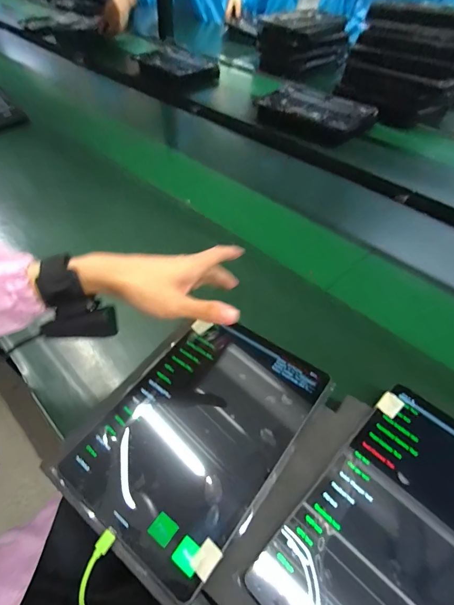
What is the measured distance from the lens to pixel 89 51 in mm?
1366

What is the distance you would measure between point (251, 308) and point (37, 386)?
0.346 m

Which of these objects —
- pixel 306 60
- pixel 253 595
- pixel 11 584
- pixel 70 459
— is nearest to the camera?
pixel 253 595

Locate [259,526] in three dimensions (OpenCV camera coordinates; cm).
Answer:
(2.7, 19.8, 27.5)

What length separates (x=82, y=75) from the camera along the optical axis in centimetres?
114.6

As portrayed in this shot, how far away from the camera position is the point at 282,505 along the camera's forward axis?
29.1 centimetres

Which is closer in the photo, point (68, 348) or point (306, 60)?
point (68, 348)

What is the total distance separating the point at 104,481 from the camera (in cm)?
28.5

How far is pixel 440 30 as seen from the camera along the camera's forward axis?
83.7 centimetres

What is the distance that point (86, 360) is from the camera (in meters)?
0.405

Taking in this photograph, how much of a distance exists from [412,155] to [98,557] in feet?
3.251

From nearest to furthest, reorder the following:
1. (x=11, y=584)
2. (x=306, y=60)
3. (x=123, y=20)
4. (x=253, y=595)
(x=253, y=595), (x=11, y=584), (x=306, y=60), (x=123, y=20)

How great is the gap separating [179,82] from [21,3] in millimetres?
1515

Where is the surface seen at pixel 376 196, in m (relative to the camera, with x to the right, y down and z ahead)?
(0.280, -0.194, 0.711)

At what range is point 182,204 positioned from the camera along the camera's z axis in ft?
2.098

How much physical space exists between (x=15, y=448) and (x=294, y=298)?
107.0 cm

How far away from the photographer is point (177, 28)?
157.8cm

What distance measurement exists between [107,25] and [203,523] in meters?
1.582

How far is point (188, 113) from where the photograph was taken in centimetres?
95.5

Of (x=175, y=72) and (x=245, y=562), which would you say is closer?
(x=245, y=562)

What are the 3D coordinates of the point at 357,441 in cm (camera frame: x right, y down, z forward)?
(12.4, 14.0, 33.0)

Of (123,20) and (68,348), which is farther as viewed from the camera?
(123,20)

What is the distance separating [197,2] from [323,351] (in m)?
1.676
